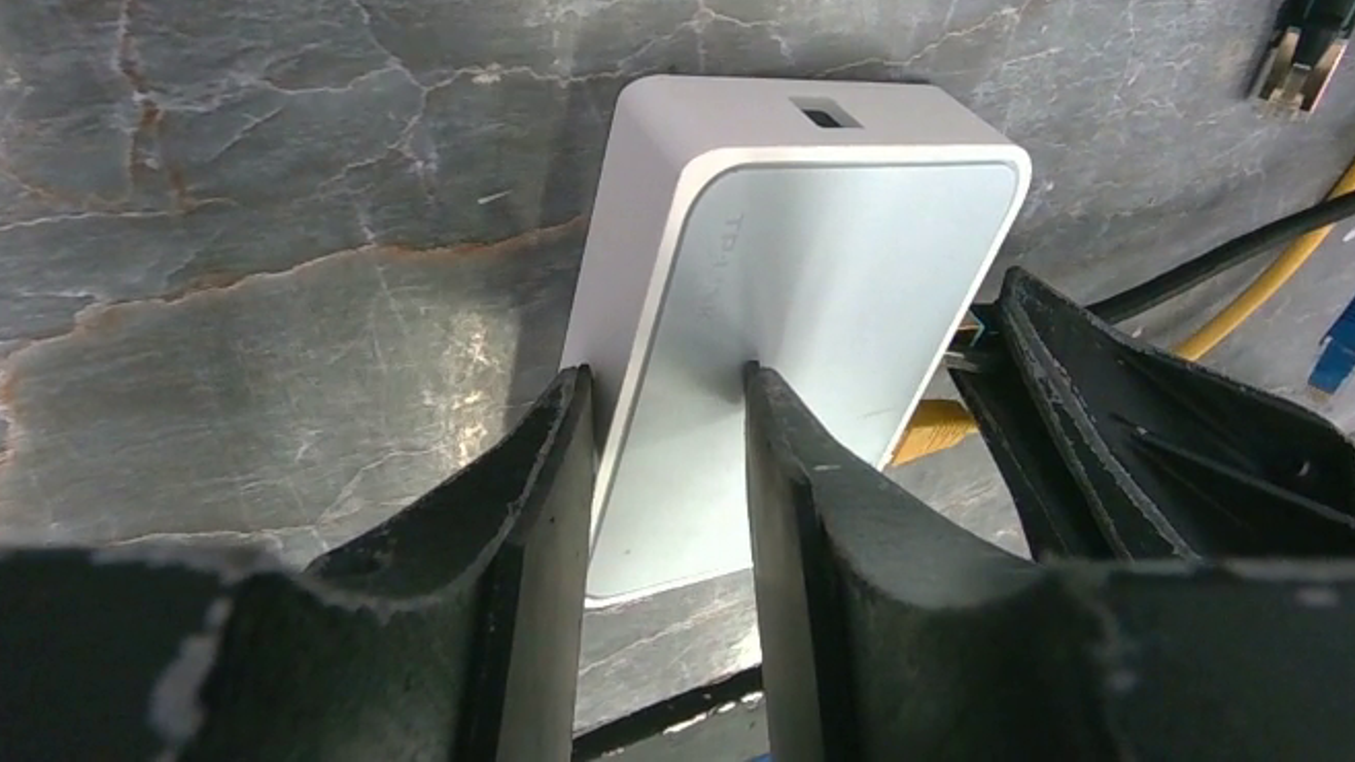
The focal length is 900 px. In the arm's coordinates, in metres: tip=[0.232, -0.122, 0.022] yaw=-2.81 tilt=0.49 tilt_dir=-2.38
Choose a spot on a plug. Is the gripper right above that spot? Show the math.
Plug: at (1351, 338)
Where the gripper would land: (671, 381)
Gap right in the image ≈ 0.236 m
Gap up in the image ≈ -0.085 m (measured in the arm's xy plane; from this camera angle, the point appears above the landing spot)
Image right, in the arm's axes = (cos(yaw), sin(yaw)) = (cos(-2.81), sin(-2.81)) = (-0.946, -0.326)
Image up, in the arm's axes = (-sin(yaw), cos(yaw)) = (0.326, -0.946)
Move = gap right · image right + gap up · image up = 0.236 · (-0.946, -0.326) + (-0.085) · (0.326, -0.946) = (-0.251, 0.003) m
New position = tip + move = (0.232, -0.122) + (-0.251, 0.003) = (-0.019, -0.119) m
Distance to move = √((-0.251)² + 0.003²) = 0.251 m
Lined up (within 0.02 m)? 0.251 ≥ 0.02, so no
